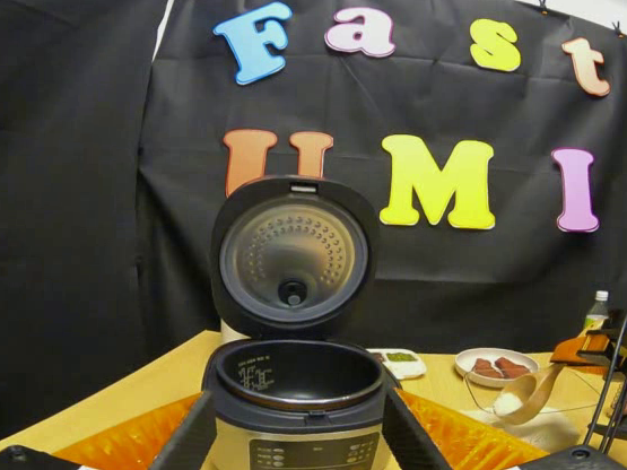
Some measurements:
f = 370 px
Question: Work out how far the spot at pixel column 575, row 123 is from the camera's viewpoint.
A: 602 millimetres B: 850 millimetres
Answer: B: 850 millimetres

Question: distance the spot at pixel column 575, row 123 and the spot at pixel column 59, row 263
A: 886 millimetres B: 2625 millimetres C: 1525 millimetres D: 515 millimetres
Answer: C: 1525 millimetres

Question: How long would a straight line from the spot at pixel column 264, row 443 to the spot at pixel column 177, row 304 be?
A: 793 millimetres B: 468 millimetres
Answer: A: 793 millimetres

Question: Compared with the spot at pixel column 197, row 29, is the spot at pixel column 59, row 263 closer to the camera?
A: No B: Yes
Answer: B: Yes

